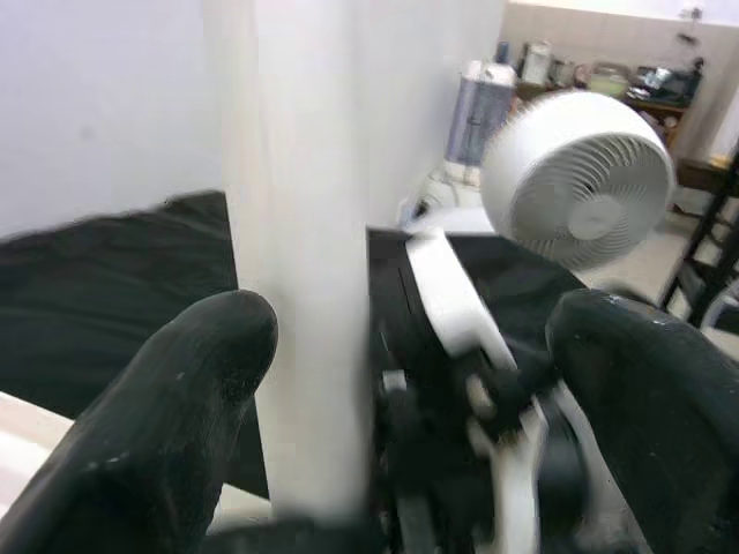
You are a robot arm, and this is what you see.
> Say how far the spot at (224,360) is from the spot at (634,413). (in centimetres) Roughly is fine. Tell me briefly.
The distance separating the spot at (224,360) and the spot at (634,413) is roughly 6 cm.
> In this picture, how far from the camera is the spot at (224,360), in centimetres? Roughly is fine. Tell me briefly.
Looking through the camera, the spot at (224,360) is about 7 cm away.
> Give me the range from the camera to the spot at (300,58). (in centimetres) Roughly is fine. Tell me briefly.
From the viewpoint of this photo, the spot at (300,58) is 10 cm away.
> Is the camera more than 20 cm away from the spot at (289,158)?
No
